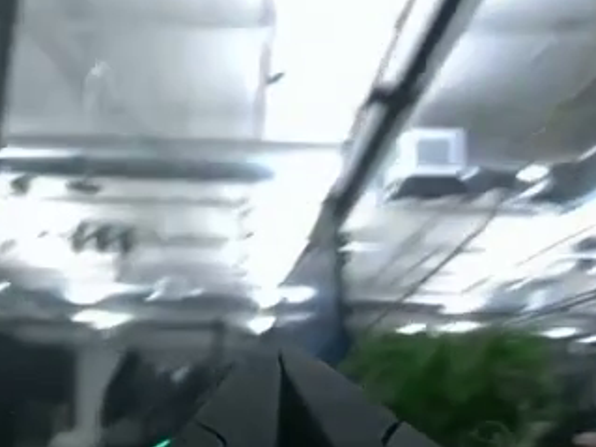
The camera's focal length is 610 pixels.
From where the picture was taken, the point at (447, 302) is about 5167 millimetres away.
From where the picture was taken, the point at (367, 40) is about 3155 millimetres away.
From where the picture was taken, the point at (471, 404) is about 657 millimetres away.
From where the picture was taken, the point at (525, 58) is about 3236 millimetres away.
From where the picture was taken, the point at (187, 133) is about 3811 millimetres away.
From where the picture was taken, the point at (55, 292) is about 4810 millimetres away.
